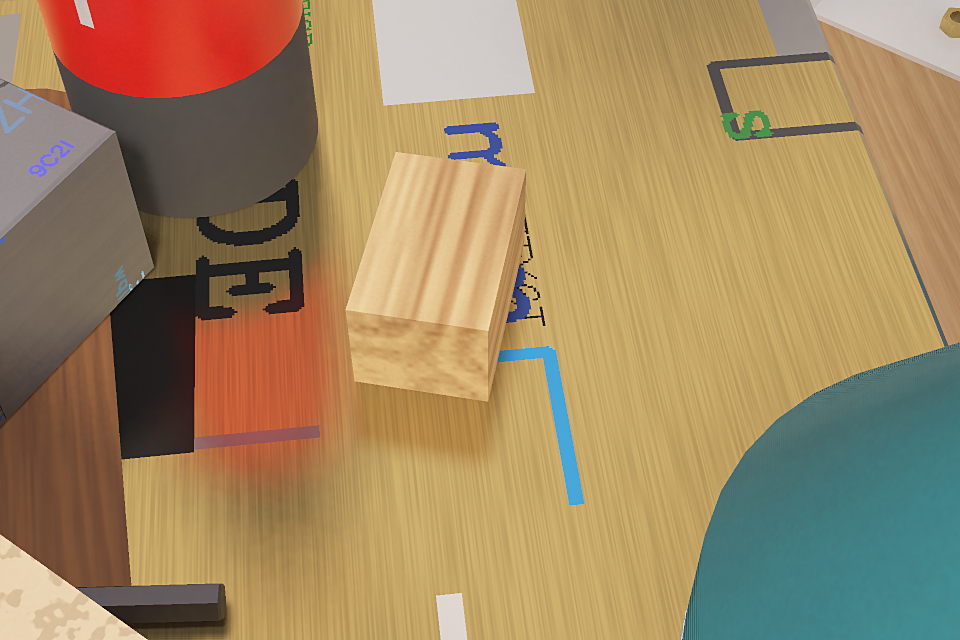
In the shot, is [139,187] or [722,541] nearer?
[722,541]

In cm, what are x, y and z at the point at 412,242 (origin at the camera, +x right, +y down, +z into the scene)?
(-1.5, -1.7, 31.2)

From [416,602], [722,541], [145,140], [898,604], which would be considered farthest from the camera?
[145,140]

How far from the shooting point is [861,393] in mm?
144

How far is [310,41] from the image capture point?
1.286 feet

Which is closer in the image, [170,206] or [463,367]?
[463,367]

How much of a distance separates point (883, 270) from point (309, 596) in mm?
156

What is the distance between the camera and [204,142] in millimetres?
332

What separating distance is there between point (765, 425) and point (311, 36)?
0.556ft

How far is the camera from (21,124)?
0.305 metres

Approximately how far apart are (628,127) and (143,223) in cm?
12.6

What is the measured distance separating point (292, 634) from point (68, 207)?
0.101 metres

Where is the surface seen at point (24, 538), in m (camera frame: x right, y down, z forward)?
(-0.095, 0.045, 0.296)

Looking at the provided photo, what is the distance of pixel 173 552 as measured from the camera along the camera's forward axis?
0.964 feet

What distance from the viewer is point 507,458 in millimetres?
308

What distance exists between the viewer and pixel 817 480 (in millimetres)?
137

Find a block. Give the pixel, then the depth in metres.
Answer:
[438, 276], 0.306 metres

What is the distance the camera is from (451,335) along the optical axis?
0.985ft
